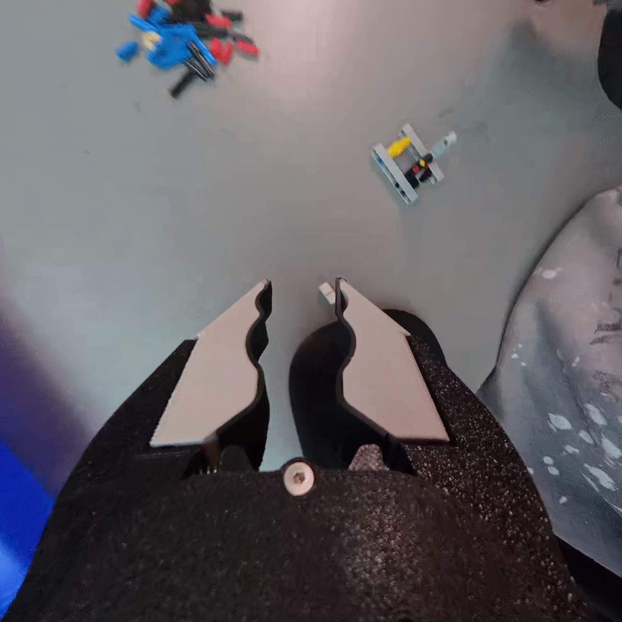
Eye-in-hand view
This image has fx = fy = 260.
How far off is the point at (133, 80) from whoever took this picture?

7.0 inches

How far off is the point at (178, 51) from whoever took this picture?

7.1 inches

How far off is the point at (269, 191) from whoever took this picture?

7.8 inches

How far off is the point at (78, 323) from whoever took this picture?

6.6 inches

